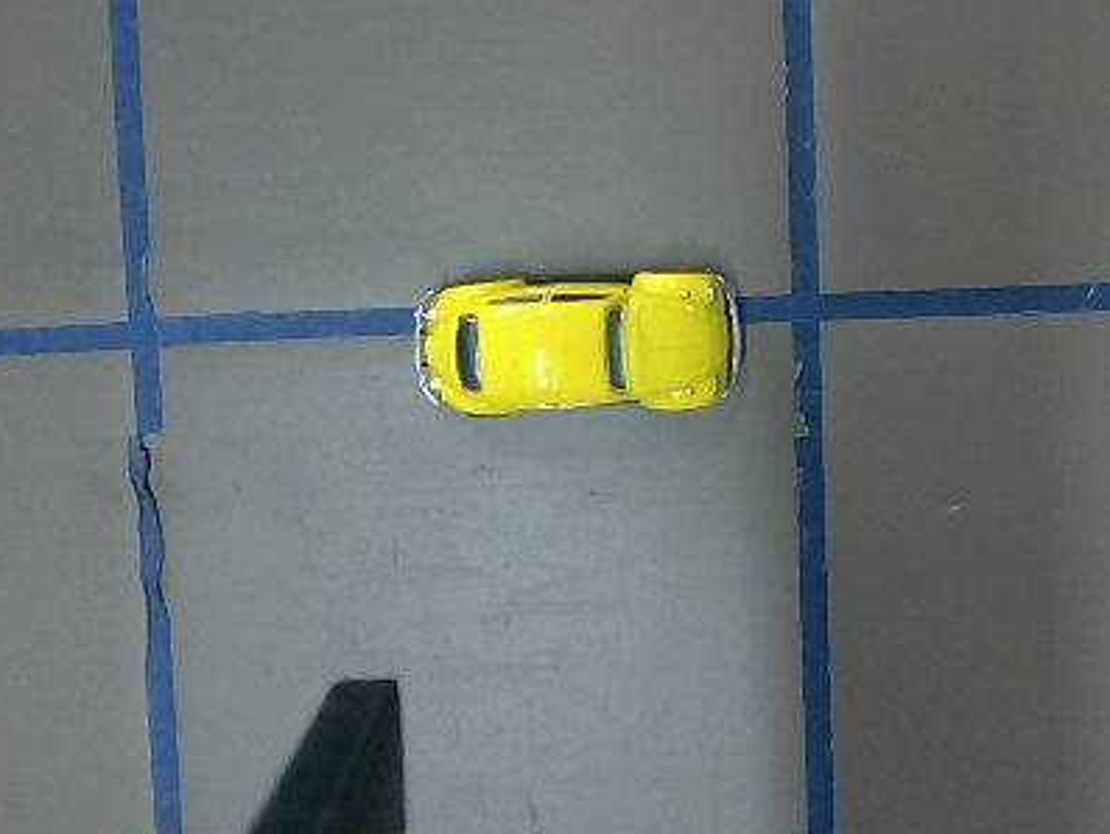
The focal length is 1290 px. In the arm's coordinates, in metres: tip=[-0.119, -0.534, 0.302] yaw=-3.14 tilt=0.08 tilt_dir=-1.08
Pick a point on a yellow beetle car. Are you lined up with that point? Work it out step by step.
Yellow beetle car: pixel (507, 345)
Where the gripper would land: (753, 372)
Gap right in the picture ~ -0.084 m
Gap up in the picture ~ 0.013 m
Picture right, in the arm's axes = (cos(yaw), sin(yaw)) = (cos(-3.14), sin(-3.14)) = (-1.000, -0.002)
Picture up, in the arm's axes = (-sin(yaw), cos(yaw)) = (0.002, -1.000)
Move = gap right * picture right + gap up * picture up = -0.084 * (-1.000, -0.002) + 0.013 * (0.002, -1.000) = (0.084, -0.013) m
Target = tip + move = (-0.119, -0.534) + (0.084, -0.013) = (-0.035, -0.547) m
Length of the move = sqrt(0.084**2 + (-0.013)**2) = 0.085 m
Lined up (within 0.02 m)? 0.085 >= 0.02, so no
